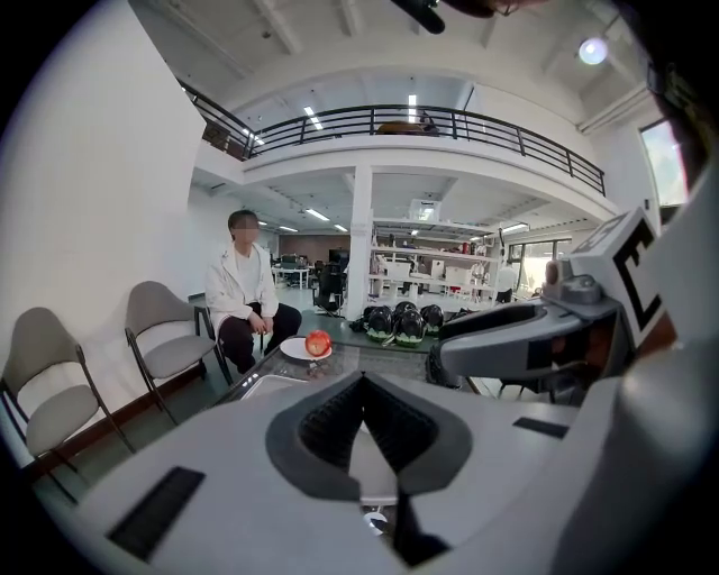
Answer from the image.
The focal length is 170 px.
Work out how far the spot at [245, 295] is from the camera's viewpoint. [meters] Answer in a sentence.

The estimated depth of the spot at [245, 295] from the camera is 1.03 m.

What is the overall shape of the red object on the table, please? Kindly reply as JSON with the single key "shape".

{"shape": "round"}

When you look at this picture and think about how far things are from the camera, which would you say is nearer, the spot at pixel [479, 160] or the spot at pixel [246, 197]? Answer in a sentence.

Of the spot at pixel [479, 160] and the spot at pixel [246, 197], the one in front from the camera's view is the spot at pixel [479, 160].

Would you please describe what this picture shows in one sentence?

A wide-angle view past a grey and black gripper shows a person in a white jacket sitting near a table with a red round object and a white plate, with grey chairs on the left and a bright, open workspace with shelves and a railed upper level behind.

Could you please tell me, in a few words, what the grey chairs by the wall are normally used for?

Sitting on

How far into the scene is the spot at pixel [439, 154], counting from the camera, in meters? Answer in a sentence.

In this image, the depth of the spot at pixel [439, 154] is roughly 1.91 m.

